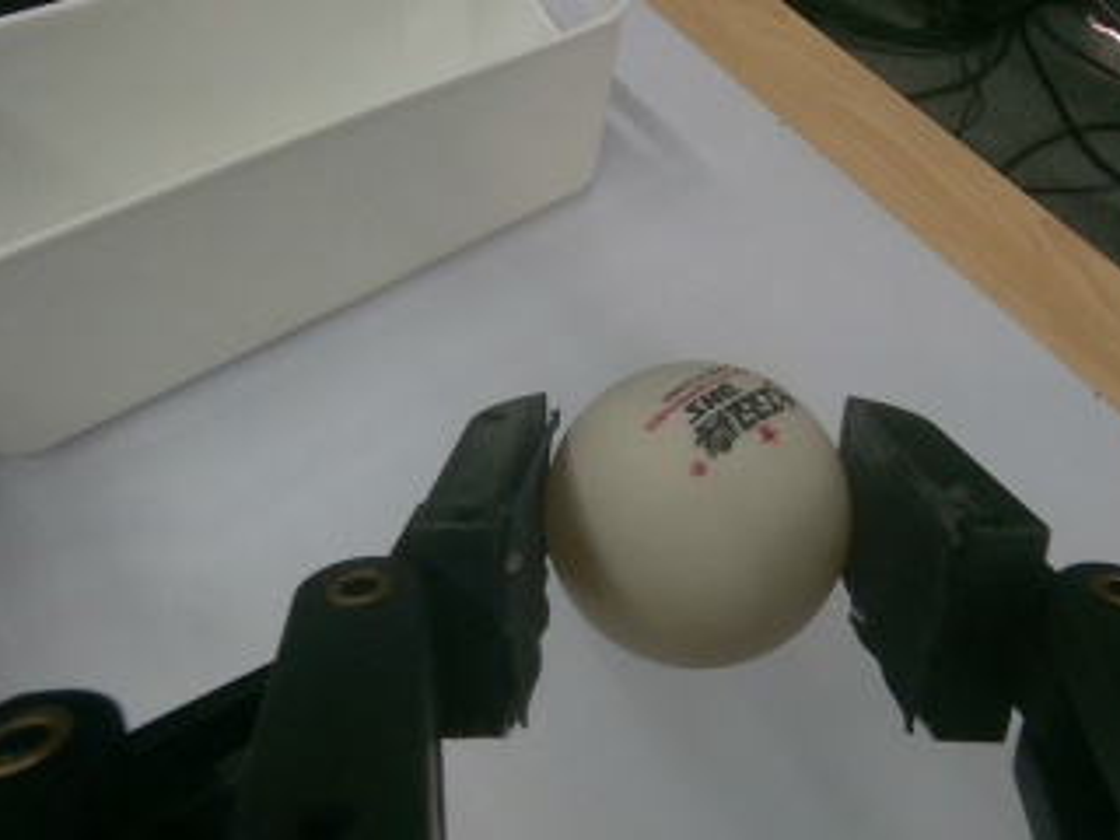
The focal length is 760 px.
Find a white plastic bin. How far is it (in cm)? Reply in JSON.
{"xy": [85, 162], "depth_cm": 28.8}
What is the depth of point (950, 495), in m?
0.07
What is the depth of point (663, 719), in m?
0.25
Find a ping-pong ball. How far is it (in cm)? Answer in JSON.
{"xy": [698, 505], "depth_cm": 8.1}
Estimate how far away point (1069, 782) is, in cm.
6.3
